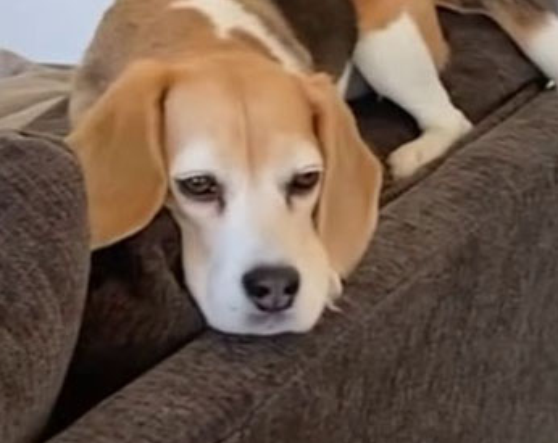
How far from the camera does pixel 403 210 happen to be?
4.03 ft

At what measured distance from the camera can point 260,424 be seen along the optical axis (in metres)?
0.94

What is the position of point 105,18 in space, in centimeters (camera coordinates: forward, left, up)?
(166, 18, 21)

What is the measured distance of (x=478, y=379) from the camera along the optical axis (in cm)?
127

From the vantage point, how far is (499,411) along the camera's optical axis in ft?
4.48

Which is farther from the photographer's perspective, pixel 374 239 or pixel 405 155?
pixel 405 155

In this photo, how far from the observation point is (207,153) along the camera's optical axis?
3.90 feet

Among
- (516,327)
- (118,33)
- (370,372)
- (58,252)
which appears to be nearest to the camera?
(58,252)

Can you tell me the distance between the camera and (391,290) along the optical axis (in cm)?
110

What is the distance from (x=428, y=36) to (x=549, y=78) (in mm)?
177

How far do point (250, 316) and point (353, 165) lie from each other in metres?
0.26

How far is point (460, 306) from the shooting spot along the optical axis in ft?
3.91

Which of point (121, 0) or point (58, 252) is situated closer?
point (58, 252)

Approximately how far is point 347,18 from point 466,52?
6.2 inches

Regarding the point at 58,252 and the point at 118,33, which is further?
the point at 118,33

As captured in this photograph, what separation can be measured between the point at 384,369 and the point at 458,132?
0.45 m

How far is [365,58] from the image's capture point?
5.88ft

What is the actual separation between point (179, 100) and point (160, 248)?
0.43ft

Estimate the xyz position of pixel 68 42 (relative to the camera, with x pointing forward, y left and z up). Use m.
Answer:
(3.22, 0.43, 0.37)

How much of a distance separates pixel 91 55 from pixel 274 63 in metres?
0.33

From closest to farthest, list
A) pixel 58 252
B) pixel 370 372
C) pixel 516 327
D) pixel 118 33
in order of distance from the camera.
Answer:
pixel 58 252
pixel 370 372
pixel 516 327
pixel 118 33

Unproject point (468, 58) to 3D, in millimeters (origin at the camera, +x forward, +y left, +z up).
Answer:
(1729, -207, 178)

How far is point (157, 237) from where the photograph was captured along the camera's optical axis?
3.84 ft
